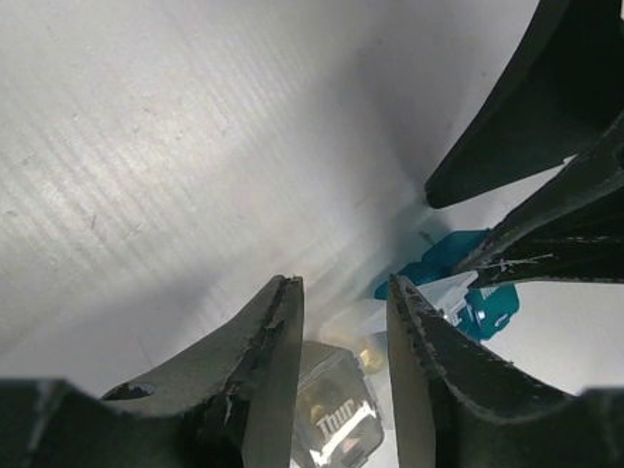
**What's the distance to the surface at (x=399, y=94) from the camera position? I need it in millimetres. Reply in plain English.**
From the lens, the surface at (x=399, y=94) is about 221mm away.

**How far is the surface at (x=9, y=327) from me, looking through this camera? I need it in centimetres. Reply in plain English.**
From the lens, the surface at (x=9, y=327) is about 14.3cm away.

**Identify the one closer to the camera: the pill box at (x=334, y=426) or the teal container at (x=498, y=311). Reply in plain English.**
In the comparison between the pill box at (x=334, y=426) and the teal container at (x=498, y=311), the closer to the camera is the pill box.

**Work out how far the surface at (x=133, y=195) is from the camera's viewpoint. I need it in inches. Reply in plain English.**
The distance between the lens and the surface at (x=133, y=195) is 6.3in.

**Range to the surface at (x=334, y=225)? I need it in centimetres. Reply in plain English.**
The distance from the camera to the surface at (x=334, y=225) is 20.2cm.

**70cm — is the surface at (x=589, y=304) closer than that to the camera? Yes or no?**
Yes.

